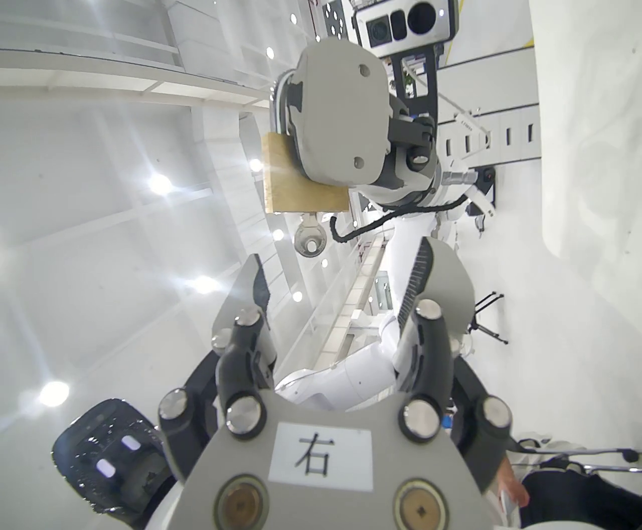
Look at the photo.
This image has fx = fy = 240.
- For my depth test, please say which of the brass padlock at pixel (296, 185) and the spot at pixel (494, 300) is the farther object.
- the spot at pixel (494, 300)
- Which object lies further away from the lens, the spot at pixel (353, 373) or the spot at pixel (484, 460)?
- the spot at pixel (353, 373)
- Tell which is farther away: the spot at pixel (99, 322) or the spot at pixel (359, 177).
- the spot at pixel (99, 322)
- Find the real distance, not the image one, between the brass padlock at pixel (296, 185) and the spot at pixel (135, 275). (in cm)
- 349.4 centimetres
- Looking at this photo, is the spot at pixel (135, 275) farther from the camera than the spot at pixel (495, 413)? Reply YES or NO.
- YES
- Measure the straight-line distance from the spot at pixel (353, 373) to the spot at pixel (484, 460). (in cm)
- 41.8 centimetres
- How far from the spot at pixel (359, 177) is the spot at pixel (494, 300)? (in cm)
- 344.6 centimetres
